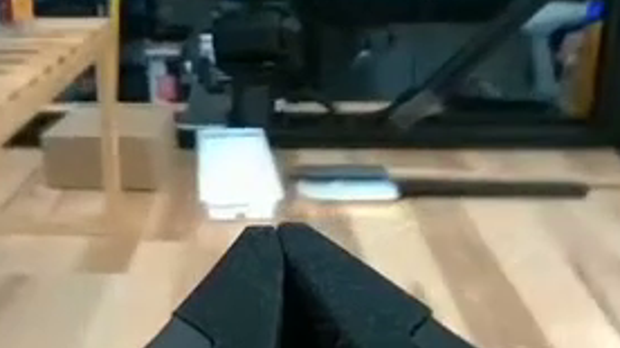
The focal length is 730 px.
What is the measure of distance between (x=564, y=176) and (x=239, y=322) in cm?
69.1

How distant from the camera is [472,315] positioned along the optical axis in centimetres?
48.0

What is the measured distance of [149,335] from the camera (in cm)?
43.7

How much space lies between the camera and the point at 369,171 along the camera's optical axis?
0.693 metres

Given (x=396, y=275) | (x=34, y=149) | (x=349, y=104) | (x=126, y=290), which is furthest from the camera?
(x=349, y=104)

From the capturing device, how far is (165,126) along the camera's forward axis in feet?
2.269

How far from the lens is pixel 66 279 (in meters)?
0.493

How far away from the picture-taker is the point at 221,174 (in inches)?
25.00

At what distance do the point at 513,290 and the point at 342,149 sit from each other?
29.9 cm

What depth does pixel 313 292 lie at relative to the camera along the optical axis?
8.4 centimetres

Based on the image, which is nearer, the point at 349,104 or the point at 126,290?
the point at 126,290

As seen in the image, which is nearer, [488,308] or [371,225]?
[488,308]

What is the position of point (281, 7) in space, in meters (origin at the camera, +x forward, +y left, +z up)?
(0.715, 0.030, 0.164)

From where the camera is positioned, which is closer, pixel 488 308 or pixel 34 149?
pixel 488 308

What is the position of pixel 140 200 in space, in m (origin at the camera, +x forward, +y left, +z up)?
(0.628, 0.150, -0.024)

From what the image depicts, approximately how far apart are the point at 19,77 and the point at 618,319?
1.260 ft

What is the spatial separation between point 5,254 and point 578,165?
53.9 cm

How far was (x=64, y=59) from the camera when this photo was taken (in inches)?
15.42

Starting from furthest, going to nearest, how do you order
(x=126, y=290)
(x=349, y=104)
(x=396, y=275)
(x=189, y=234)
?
1. (x=349, y=104)
2. (x=189, y=234)
3. (x=396, y=275)
4. (x=126, y=290)

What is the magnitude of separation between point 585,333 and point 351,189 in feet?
0.813

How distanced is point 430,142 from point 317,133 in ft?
0.383

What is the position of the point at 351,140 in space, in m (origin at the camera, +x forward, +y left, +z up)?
(0.780, -0.040, 0.036)

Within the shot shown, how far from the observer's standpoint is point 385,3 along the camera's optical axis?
46.53 inches
